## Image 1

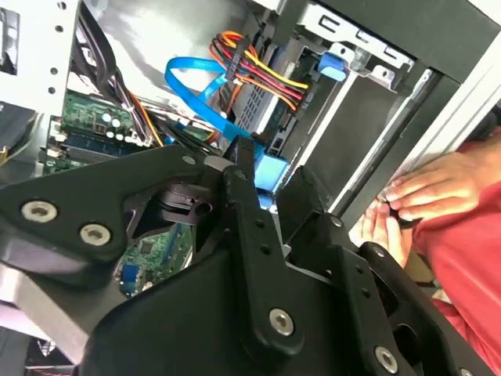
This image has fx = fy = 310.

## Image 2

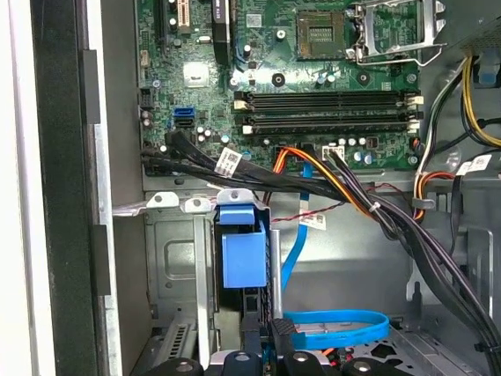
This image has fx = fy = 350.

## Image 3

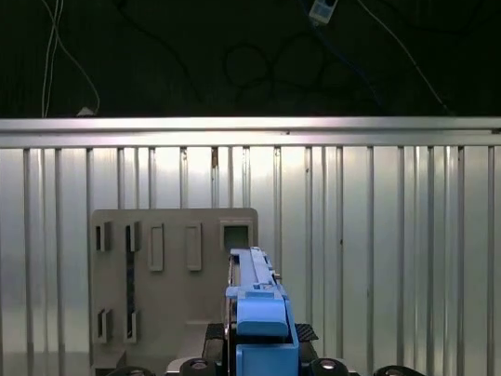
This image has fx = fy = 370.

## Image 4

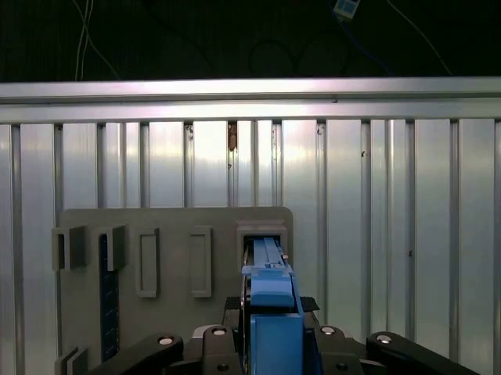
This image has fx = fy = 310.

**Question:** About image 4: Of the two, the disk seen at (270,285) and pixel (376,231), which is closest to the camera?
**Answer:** It looks like the disk seen at (270,285) is nearer.

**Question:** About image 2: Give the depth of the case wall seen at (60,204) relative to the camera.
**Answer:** 0.147 m.

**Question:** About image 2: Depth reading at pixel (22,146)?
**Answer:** Maybe 0.317 m.

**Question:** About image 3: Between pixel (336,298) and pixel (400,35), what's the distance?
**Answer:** approx 1.200 m

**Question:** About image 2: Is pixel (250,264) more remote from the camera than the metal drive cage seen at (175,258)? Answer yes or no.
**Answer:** No.

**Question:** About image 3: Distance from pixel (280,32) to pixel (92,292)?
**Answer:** Approximately 1.153 m.

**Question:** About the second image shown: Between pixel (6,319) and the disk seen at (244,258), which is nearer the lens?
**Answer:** That's the disk seen at (244,258).

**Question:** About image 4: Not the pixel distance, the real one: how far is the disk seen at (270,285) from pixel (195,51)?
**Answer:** ~1.155 m

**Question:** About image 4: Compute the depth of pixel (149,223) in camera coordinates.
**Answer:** Around 0.273 m.

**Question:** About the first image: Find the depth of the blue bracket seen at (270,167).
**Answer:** The camera is 0.224 m from the blue bracket seen at (270,167).

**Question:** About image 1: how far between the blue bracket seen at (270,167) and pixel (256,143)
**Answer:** About 0.020 m apart.

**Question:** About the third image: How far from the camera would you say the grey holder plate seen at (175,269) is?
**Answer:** Somewhere near 0.457 m.

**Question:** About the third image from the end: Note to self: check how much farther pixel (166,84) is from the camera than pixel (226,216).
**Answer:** Around 0.142 m, I think.

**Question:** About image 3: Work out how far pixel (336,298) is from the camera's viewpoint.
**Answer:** It's roughly 0.480 m from the lens.

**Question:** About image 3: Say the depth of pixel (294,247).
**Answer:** It's about 0.478 m away.

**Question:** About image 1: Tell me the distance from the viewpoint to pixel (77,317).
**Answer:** Maybe 0.059 m.

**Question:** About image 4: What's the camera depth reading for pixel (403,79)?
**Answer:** I'd estimate 0.276 m.

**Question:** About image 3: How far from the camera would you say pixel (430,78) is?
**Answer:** 1.368 m.

